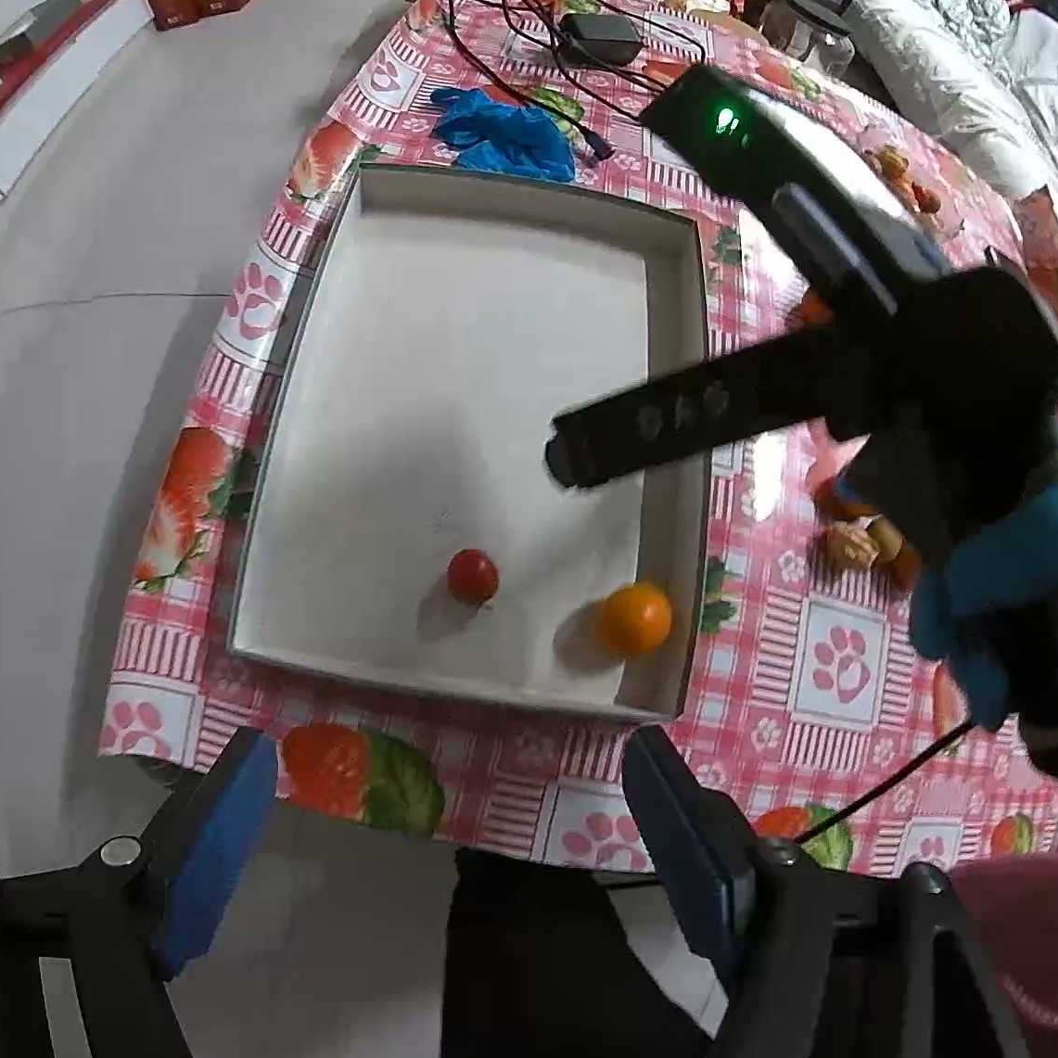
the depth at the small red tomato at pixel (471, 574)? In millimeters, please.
254 millimeters.

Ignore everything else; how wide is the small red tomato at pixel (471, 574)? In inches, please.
1.0 inches.

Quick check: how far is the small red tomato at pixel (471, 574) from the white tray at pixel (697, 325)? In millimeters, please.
185 millimeters.

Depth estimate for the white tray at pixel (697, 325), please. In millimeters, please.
265 millimeters.

